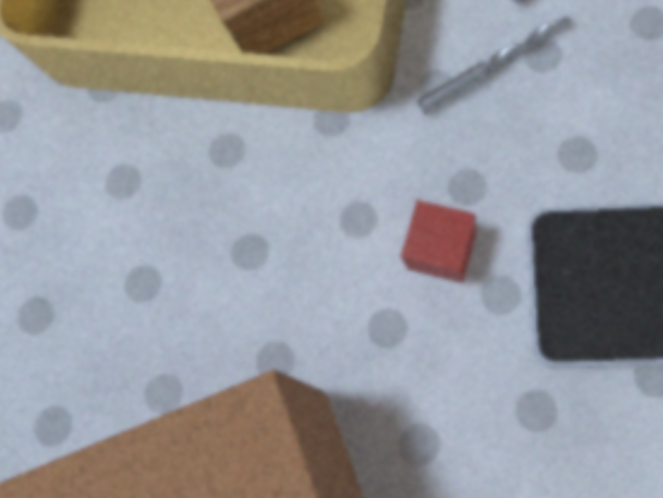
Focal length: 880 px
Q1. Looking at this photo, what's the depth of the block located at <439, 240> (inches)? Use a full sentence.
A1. The block located at <439, 240> appears at a camera distance of 14.6 in.

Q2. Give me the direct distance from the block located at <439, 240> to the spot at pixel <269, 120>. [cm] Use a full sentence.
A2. The estimated distance from the spot at pixel <269, 120> to the block located at <439, 240> is 11.1 cm.

